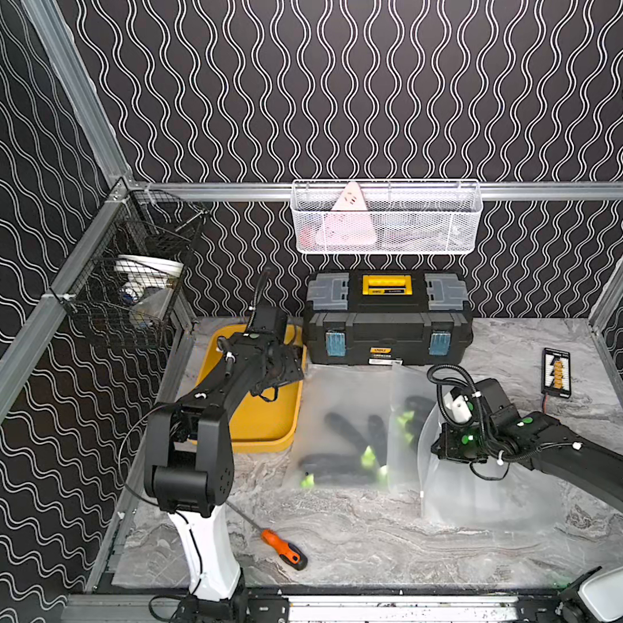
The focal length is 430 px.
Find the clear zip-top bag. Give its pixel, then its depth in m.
(340, 441), 0.975 m
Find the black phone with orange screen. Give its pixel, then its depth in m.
(555, 363), 1.109 m
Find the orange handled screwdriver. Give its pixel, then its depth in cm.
(288, 552), 80.8 cm
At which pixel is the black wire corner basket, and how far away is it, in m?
(128, 276), 0.903 m
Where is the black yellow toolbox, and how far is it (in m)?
(372, 319), 0.999 m
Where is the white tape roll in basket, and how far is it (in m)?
(140, 272), 0.808 m
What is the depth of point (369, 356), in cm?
108.5
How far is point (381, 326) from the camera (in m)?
0.996
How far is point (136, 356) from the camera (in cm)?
102.2
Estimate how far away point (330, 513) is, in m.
0.886
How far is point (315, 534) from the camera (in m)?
0.861
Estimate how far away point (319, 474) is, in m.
0.906
